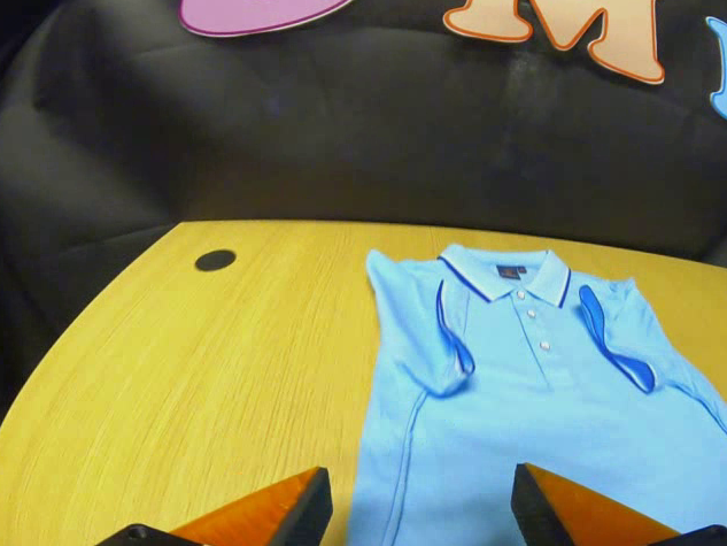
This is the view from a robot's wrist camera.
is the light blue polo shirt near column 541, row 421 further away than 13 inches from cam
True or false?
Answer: false
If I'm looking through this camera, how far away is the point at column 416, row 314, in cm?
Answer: 34.6 centimetres
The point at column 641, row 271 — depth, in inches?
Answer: 16.8 inches
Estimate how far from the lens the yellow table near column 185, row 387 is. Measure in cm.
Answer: 25.3 centimetres
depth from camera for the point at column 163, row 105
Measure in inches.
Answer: 17.3 inches
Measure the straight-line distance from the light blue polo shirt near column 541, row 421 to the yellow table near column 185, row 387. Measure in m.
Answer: 0.274 metres
